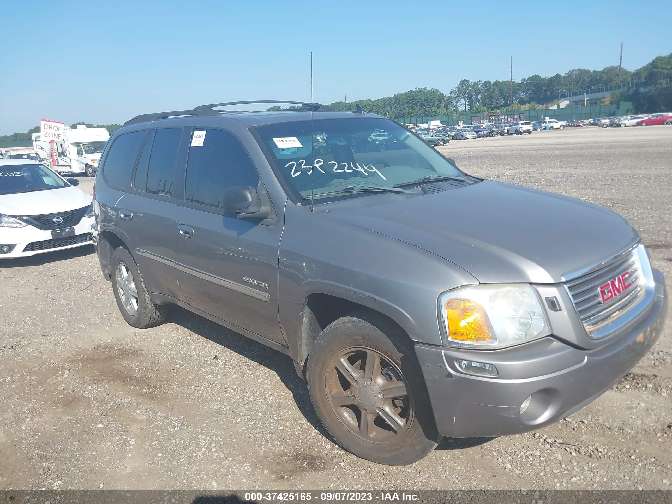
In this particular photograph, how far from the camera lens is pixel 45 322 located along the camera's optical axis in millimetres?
5961

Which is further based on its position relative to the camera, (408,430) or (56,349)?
(56,349)

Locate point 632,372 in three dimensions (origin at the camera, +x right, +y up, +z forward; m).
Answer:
(2.09, -0.85, 3.82)

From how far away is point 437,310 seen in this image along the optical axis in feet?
8.35

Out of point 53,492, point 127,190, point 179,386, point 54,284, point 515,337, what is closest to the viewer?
point 515,337

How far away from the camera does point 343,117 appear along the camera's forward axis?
436 centimetres

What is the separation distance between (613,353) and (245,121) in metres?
2.81

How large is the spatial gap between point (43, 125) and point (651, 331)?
34.3 m

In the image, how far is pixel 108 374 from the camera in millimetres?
4562

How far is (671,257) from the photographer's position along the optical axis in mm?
6270

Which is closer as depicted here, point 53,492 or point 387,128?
point 53,492

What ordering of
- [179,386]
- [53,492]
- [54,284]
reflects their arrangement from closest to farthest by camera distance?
[53,492], [179,386], [54,284]

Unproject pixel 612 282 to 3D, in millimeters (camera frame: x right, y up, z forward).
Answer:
(1451, -160, 2846)

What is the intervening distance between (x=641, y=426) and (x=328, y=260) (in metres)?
2.13

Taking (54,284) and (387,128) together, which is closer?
(387,128)

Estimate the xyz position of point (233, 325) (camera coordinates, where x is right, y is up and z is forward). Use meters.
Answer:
(-0.76, -0.55, 4.02)

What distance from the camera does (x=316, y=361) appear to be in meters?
3.16

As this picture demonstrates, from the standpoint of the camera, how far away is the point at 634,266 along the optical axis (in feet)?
10.2

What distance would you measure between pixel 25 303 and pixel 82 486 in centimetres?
442

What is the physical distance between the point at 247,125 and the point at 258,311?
133cm

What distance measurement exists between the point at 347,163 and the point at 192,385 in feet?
6.94

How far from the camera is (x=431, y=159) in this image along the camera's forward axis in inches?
175

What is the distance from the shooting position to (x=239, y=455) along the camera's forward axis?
10.9ft
